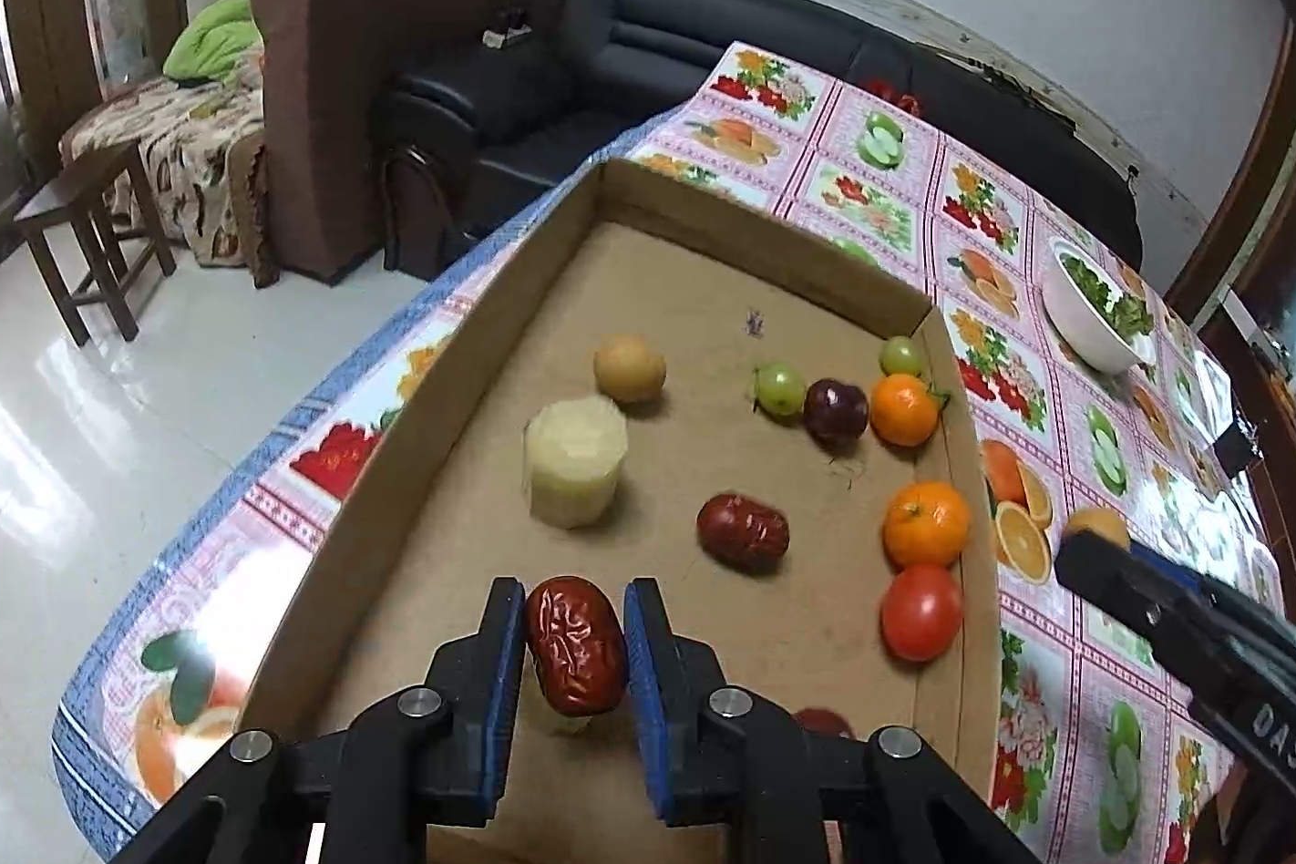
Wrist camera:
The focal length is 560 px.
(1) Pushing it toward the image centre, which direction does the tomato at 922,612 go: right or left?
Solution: left
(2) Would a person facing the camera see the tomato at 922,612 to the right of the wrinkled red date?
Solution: no
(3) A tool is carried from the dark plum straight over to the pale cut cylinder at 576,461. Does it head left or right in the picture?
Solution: left
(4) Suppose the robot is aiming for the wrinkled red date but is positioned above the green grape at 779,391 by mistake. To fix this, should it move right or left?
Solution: left
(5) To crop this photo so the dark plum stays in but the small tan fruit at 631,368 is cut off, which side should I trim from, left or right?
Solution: left
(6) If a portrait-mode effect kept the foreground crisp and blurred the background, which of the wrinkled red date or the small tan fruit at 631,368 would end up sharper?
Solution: the wrinkled red date
